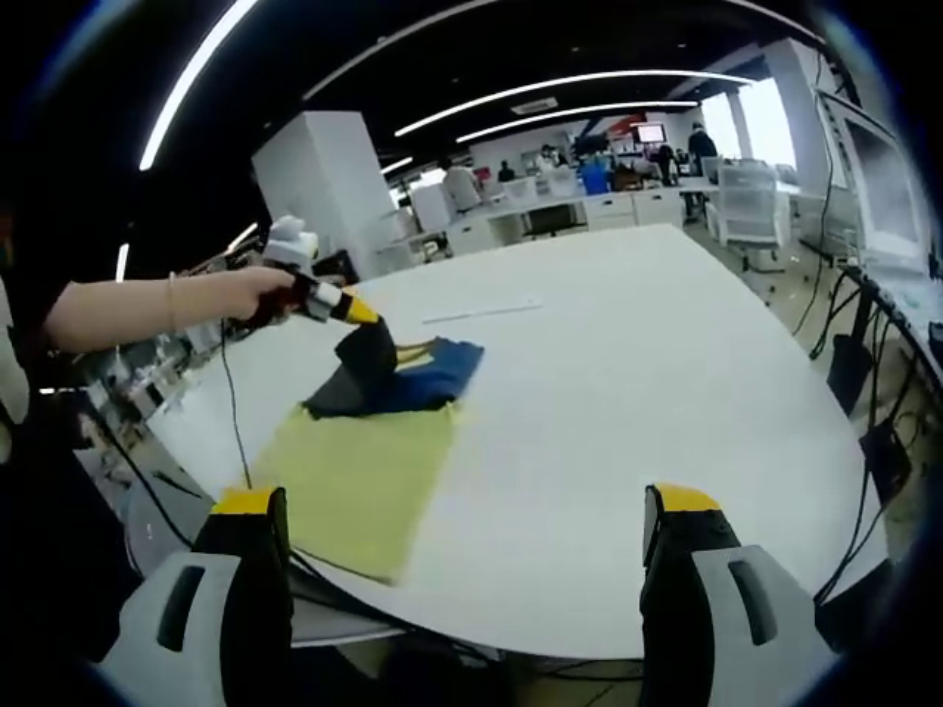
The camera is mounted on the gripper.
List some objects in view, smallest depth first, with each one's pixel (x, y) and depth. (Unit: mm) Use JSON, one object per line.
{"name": "yellow-green cloth", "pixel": [358, 491], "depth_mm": 334}
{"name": "white cabinet", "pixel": [656, 206], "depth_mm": 1823}
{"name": "white cabinet", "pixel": [615, 209], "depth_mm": 1959}
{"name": "white office chair", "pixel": [562, 181], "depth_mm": 2133}
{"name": "white office chair", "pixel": [522, 192], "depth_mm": 2224}
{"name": "white cabinet", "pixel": [466, 236], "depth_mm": 2499}
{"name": "white cabinet", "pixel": [398, 257], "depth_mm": 3277}
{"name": "computer monitor", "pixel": [647, 133], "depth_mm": 3341}
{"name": "computer monitor", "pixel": [593, 143], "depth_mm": 4691}

